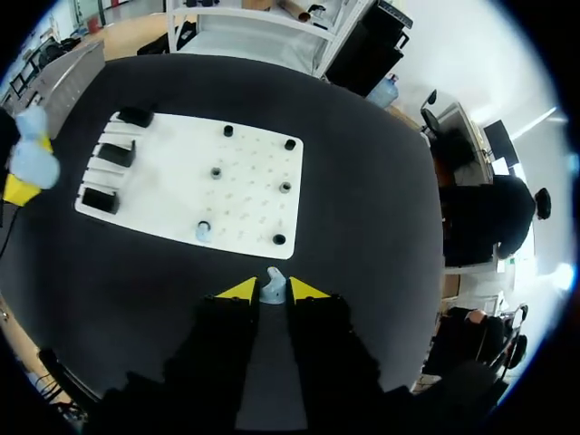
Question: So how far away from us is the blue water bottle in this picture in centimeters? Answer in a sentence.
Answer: Its depth is about 114 centimeters.

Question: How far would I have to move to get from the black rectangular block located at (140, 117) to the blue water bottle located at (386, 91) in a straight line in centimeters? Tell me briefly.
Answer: Looks like 166 centimeters.

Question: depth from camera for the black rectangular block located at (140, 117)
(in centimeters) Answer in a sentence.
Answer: I'd say 18 centimeters.

